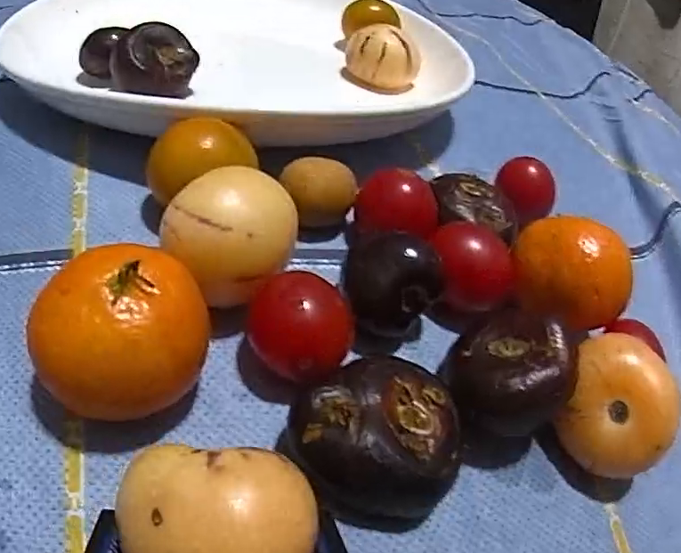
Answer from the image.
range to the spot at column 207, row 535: 8.4 centimetres.
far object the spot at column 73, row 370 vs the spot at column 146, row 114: The spot at column 146, row 114.
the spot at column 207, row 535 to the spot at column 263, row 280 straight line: 7.8 centimetres.
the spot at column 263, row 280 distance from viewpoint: 14.9 centimetres.
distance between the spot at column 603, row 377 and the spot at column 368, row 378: 7.2 centimetres.
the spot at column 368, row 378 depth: 13.3 centimetres.
